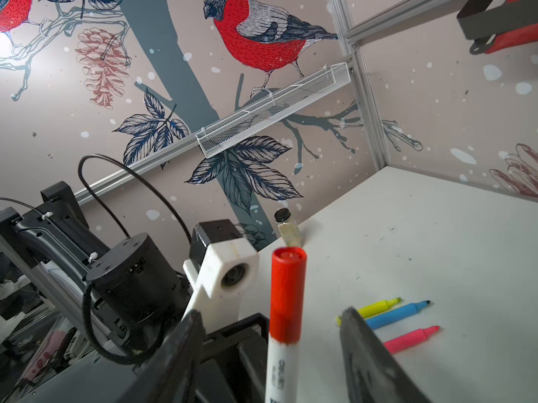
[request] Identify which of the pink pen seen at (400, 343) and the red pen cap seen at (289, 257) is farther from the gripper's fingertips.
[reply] pink pen
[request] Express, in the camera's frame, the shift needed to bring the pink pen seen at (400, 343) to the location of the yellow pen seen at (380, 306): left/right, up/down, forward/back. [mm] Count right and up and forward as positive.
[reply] [-5, +25, +58]
